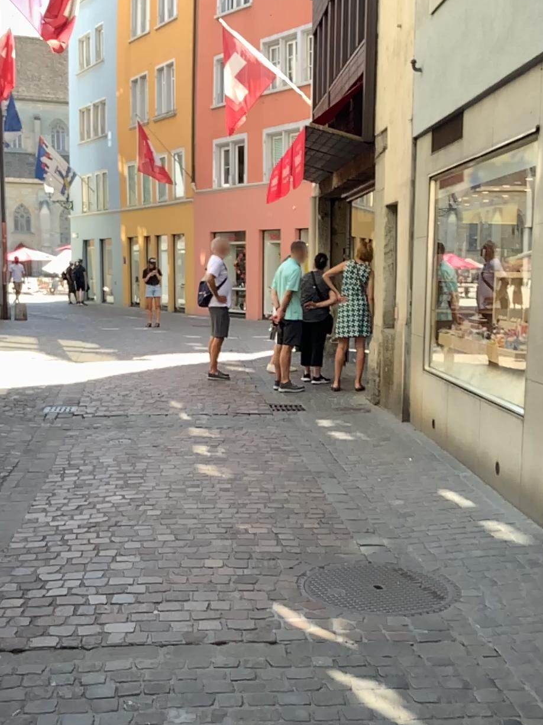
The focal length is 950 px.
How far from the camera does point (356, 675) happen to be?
3284mm

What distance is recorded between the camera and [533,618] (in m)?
3.86

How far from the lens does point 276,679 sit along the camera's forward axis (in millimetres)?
3239

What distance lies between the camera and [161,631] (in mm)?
3663

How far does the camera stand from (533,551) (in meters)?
4.79
